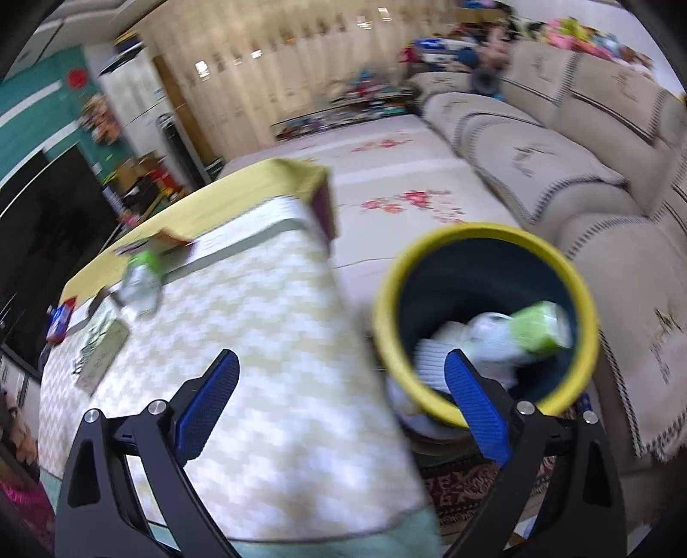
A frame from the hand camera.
What depth would a depth sensor at the camera report for the spot at pixel x=167, y=214? Measure in m. Just the number.
0.377
Which of the two, the spot at pixel x=296, y=247 or the spot at pixel x=435, y=187, is further from the camera?
spot at pixel x=435, y=187
Figure out the depth difference between the spot at pixel x=201, y=162 and the closer spot at pixel x=351, y=153
Measure in m. Just the number.
0.513
I'd like the distance from the camera to the spot at pixel x=203, y=217. Measure in m. Just the number.
0.344
The spot at pixel x=351, y=153 is how far from the spot at pixel x=367, y=196? Measure in m. Just the number.
0.582
Tell me how far into the scene the spot at pixel x=367, y=196 sits, measured from the camera. Measure in m. Just the number.
1.222
